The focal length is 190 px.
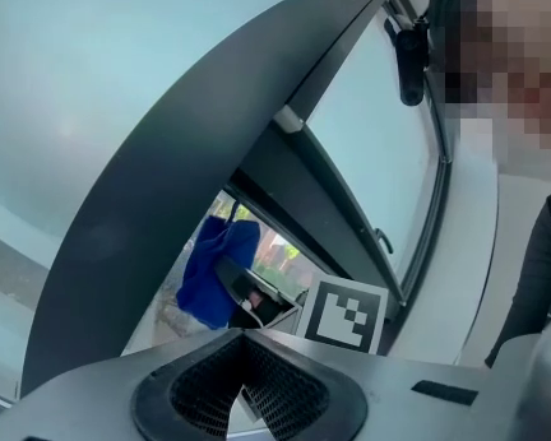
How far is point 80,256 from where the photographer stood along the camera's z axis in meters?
0.087

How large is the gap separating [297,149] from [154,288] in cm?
22.5

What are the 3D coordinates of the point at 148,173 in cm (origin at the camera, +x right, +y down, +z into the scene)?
(-8.4, -3.3, 11.1)

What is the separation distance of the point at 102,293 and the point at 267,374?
0.406 feet

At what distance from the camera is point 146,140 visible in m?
0.106

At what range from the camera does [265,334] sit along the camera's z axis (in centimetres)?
9.5

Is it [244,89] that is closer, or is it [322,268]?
[244,89]

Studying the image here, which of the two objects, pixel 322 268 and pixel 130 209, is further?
pixel 322 268

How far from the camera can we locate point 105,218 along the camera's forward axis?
0.096 m

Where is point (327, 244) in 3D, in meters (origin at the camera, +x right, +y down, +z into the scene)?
(0.086, 0.038, 0.319)

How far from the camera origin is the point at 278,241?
386 millimetres

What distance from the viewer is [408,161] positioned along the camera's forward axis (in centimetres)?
62.8

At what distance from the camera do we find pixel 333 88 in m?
0.366

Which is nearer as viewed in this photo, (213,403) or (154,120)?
(213,403)

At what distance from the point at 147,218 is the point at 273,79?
162 mm

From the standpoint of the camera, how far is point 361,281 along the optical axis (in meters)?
0.431

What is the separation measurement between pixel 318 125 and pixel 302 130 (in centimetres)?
15.0

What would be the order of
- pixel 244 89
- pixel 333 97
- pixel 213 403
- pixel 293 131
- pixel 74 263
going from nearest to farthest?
pixel 213 403
pixel 74 263
pixel 244 89
pixel 293 131
pixel 333 97

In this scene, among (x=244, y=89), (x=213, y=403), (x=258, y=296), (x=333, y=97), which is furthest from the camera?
(x=333, y=97)

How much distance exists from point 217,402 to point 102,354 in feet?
0.391

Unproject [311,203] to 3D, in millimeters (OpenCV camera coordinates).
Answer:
(52, -25, 280)

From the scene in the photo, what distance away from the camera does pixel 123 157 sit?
9.8cm

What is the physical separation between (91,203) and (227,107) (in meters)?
0.122
